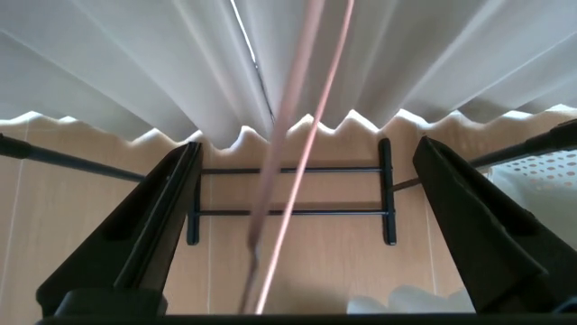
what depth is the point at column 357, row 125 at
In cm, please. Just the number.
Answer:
121.2
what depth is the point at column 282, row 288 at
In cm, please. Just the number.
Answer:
108.9
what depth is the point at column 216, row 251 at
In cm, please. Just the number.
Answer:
113.1
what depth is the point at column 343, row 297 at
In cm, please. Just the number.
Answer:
106.9
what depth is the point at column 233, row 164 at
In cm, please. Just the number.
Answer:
120.2
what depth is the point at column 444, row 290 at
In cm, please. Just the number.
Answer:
105.0
